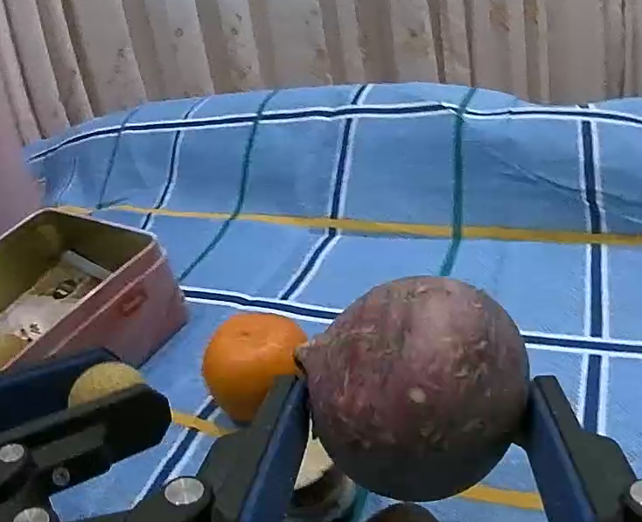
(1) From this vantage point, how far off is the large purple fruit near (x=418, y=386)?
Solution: about 9.5 cm
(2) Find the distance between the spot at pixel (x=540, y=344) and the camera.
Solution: about 21.3 cm
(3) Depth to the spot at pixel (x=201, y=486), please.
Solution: about 8.1 cm
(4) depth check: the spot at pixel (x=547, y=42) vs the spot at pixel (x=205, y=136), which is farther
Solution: the spot at pixel (x=547, y=42)
